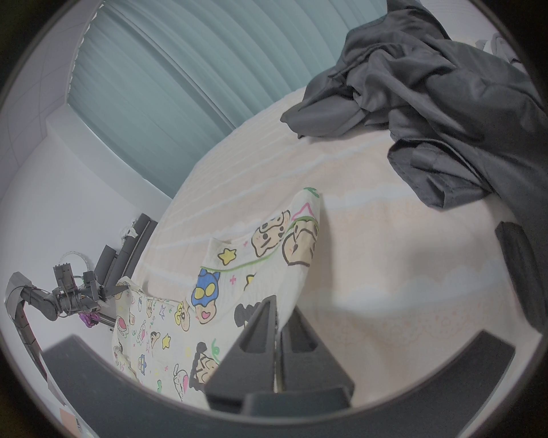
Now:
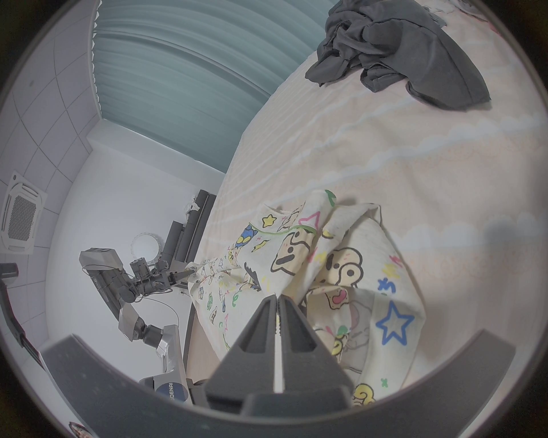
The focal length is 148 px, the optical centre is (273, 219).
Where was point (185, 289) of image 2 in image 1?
[115, 327]
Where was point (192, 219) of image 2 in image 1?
[127, 247]
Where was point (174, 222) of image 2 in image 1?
[106, 247]
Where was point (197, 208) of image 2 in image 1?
[134, 234]
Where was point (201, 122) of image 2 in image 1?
[157, 138]
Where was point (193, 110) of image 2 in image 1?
[152, 123]
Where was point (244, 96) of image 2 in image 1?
[207, 121]
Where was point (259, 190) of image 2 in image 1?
[183, 297]
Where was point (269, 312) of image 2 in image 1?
on the gripper
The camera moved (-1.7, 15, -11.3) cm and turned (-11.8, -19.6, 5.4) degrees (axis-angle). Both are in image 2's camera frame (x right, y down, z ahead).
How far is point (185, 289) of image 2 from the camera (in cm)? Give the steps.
In image 1: (115, 327)
Lens distortion: too large to triangulate
Depth ≈ 210.0 cm
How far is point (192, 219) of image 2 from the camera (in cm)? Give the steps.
In image 1: (127, 247)
Lens distortion: too large to triangulate
Depth ≈ 212.6 cm
